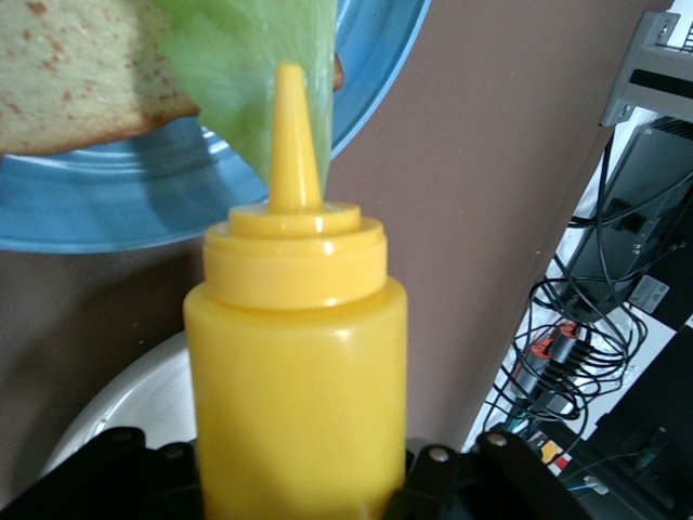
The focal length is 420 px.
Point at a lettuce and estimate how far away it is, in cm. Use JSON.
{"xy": [249, 65], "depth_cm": 10.0}
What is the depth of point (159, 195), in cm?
14.2
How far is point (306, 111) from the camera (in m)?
0.090
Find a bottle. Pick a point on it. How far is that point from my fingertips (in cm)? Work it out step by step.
Where the fingertips would meet: pixel (321, 414), depth ≈ 16.4 cm
Bottle: pixel (298, 358), depth ≈ 7.7 cm
Ahead = object depth − fingertip depth = 7.7 − 16.4 = -8.7 cm
Right of the fingertips ≈ 0.2 cm
Down from the fingertips ≈ -4.2 cm
Straight-line distance = √(ahead² + right² + down²) = √((-8.7)² + 0.2² + (-4.2)²) = 9.7 cm
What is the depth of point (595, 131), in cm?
35.9
